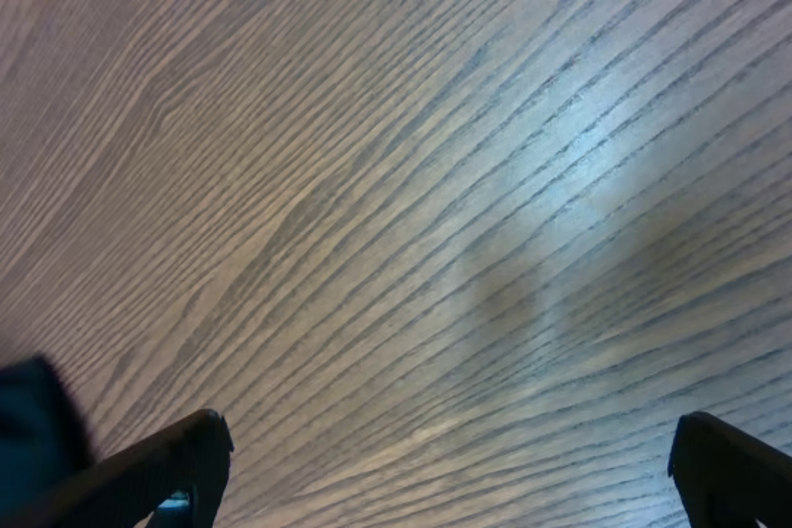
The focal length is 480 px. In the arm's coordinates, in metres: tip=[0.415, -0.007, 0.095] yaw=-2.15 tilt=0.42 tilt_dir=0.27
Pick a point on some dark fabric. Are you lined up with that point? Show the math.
Dark fabric: at (35, 433)
Where the gripper would land: (534, 310)
Offset right in the image ≈ -0.316 m
Offset up in the image ≈ -0.109 m
Image right, in the arm's axes = (cos(yaw), sin(yaw)) = (cos(-2.15), sin(-2.15)) = (-0.547, -0.837)
Image up, in the arm's axes = (-sin(yaw), cos(yaw)) = (0.837, -0.547)
Move = offset right · image right + offset up · image up = -0.316 · (-0.547, -0.837) + (-0.109) · (0.837, -0.547) = (0.082, 0.324) m
New position = tip + move = (0.415, -0.007) + (0.082, 0.324) = (0.497, 0.317) m
Distance to move = √(0.082² + 0.324²) = 0.334 m
Lined up (within 0.02 m)? 0.334 ≥ 0.02, so no
